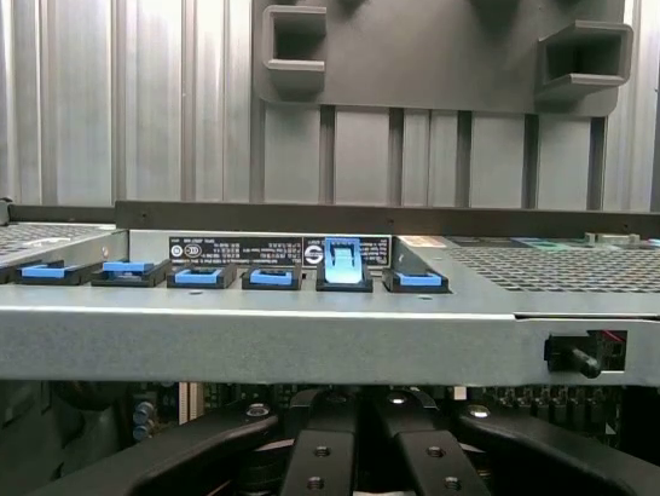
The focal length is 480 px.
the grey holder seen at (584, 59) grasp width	47 mm
